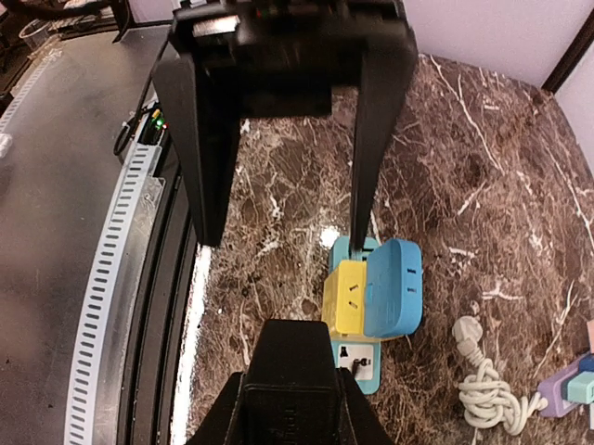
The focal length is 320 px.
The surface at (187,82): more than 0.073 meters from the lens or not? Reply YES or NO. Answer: YES
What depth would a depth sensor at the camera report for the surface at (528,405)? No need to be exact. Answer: About 0.25 meters
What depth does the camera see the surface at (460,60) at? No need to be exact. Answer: About 0.58 meters
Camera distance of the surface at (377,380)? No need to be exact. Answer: About 0.26 meters
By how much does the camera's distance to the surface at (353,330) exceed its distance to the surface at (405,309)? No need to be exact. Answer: About 0.05 meters
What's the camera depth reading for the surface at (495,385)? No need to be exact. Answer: About 0.24 meters
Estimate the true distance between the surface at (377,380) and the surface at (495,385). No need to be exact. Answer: About 0.13 meters
